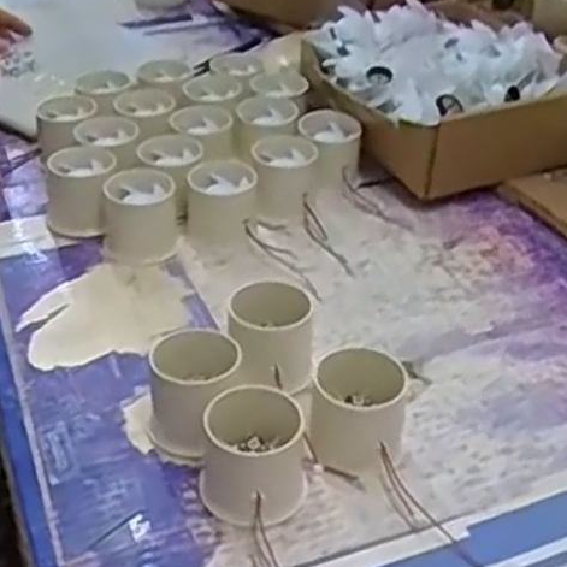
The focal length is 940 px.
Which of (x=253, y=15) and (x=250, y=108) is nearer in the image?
(x=250, y=108)

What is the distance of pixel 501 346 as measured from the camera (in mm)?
608

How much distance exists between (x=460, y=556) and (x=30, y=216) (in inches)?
17.12

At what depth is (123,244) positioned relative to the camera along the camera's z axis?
2.253 ft

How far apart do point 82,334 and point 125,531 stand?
169 millimetres

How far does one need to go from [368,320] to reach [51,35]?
569 mm

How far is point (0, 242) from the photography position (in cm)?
69.3

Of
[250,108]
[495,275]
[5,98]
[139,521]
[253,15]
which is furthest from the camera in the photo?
[253,15]

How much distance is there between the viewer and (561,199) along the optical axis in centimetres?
74.0

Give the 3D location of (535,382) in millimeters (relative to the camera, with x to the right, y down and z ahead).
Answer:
(152, 60, 576)

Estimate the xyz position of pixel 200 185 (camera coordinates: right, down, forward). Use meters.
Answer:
(-0.061, -0.072, 0.689)

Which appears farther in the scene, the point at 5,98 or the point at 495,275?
the point at 5,98

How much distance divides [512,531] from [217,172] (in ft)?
1.114

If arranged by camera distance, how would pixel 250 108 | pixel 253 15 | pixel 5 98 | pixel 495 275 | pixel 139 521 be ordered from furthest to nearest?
pixel 253 15
pixel 5 98
pixel 250 108
pixel 495 275
pixel 139 521

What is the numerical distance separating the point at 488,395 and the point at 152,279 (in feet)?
0.804

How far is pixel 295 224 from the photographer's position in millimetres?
717

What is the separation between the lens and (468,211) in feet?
2.454

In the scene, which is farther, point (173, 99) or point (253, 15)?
point (253, 15)

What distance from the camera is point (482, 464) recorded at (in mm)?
525

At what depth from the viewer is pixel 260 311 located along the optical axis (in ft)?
1.836

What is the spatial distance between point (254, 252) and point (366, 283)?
0.085 meters

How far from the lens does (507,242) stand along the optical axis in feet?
2.343

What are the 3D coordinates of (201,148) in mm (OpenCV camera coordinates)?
(-64, -105, 724)
